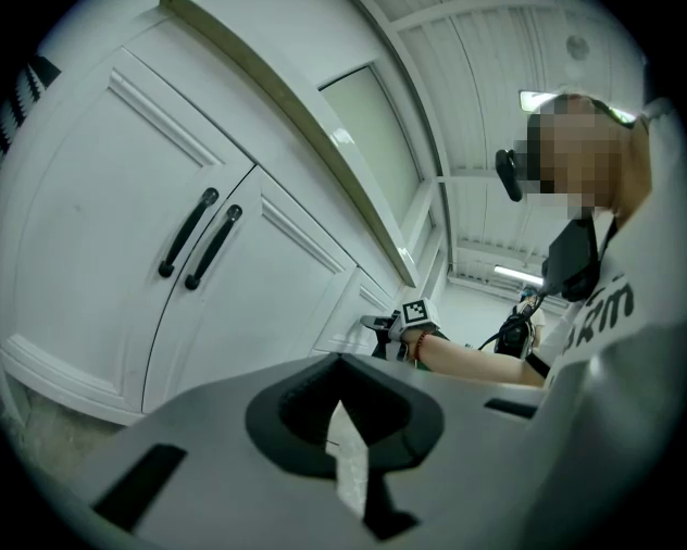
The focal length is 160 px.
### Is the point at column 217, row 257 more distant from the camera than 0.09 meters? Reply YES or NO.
YES

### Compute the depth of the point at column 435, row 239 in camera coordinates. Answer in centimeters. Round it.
Approx. 263 centimeters

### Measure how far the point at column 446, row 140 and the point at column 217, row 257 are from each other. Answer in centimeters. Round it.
Approx. 260 centimeters

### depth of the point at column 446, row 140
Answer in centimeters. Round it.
Approx. 152 centimeters

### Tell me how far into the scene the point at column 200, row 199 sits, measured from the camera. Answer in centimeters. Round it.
Approx. 15 centimeters

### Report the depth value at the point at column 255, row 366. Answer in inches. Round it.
Approx. 11 inches

